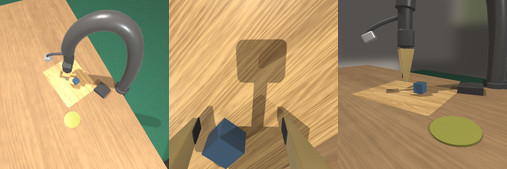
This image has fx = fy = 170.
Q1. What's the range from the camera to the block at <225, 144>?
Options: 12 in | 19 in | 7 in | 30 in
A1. 7 in

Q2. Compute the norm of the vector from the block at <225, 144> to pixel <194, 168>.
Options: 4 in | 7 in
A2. 4 in

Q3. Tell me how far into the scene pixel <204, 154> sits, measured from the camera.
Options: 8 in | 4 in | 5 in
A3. 8 in

